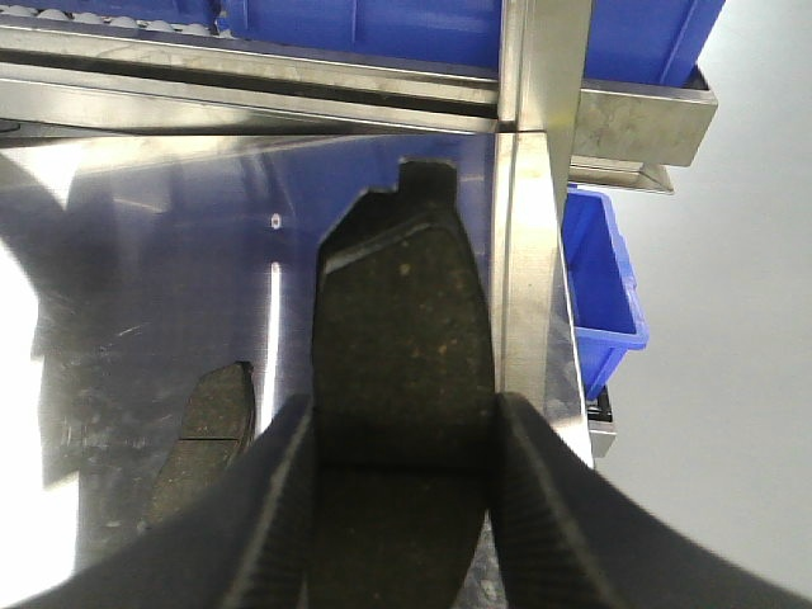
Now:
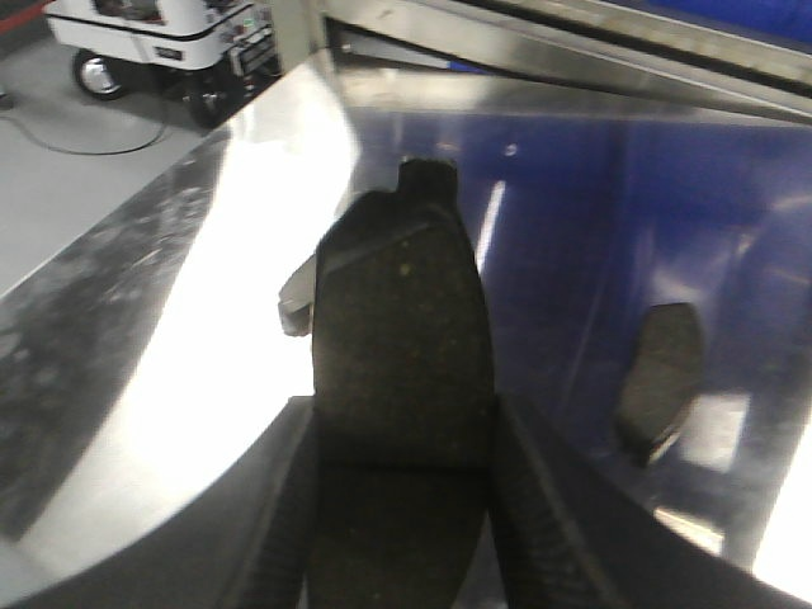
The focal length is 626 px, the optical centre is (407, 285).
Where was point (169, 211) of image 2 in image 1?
out of view
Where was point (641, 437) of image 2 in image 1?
hidden
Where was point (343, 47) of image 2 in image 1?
out of view
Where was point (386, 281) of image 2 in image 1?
moved
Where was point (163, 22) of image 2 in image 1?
out of view
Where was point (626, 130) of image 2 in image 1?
[219, 176]
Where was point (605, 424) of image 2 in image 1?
hidden
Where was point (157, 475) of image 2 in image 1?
out of view
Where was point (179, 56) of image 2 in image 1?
out of view
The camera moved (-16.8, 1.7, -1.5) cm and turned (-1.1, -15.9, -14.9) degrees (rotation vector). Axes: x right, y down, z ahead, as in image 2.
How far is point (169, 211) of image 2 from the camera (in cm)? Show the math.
Match in image 1: out of view, so can't triangulate
Estimated depth ≈ 49.5 cm
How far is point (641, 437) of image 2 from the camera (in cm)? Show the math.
Match in image 1: hidden, so can't triangulate
Estimated depth ≈ 33.0 cm
